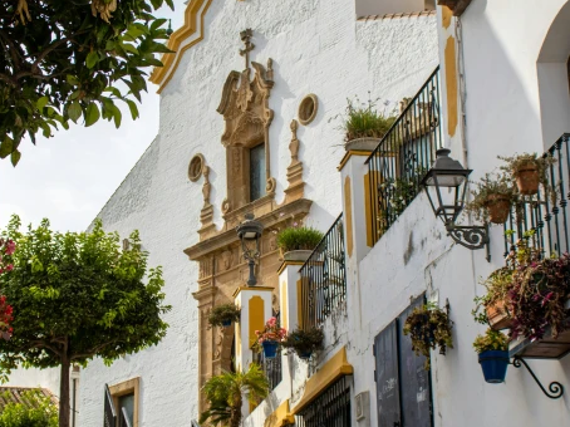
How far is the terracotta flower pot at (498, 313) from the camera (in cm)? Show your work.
Endpoints: (499, 299), (498, 330)
Physical span: about 19.6 cm
Apparent span = sqrt((499 - 498)^2 + (330 - 299)^2) = 31 px
Focal length: about 1230 px
Depth = focal length * physical span / apparent span = 1230 * 19.6 / 31 = 777.7 cm
